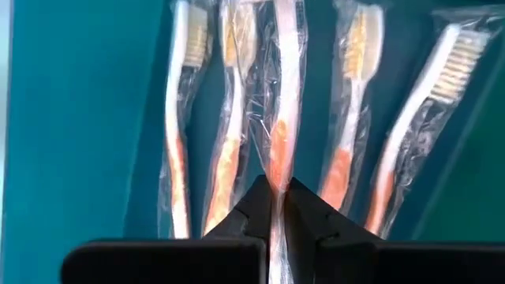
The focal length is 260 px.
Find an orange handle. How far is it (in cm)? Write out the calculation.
Pixel: (335, 185)
Endpoints: (326, 174), (348, 182)
Span in pixels = √((348 - 326)² + (182 - 174)²) = 23 px
Physical span ≈ 1.1 cm
Depth = focal length · physical span / span in pixels = 260 · 1.1 / 23 = 12.4 cm
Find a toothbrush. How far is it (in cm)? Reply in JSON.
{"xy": [444, 78], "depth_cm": 11.8}
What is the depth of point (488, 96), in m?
0.12
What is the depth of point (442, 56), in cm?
11.7
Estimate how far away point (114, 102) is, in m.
0.16
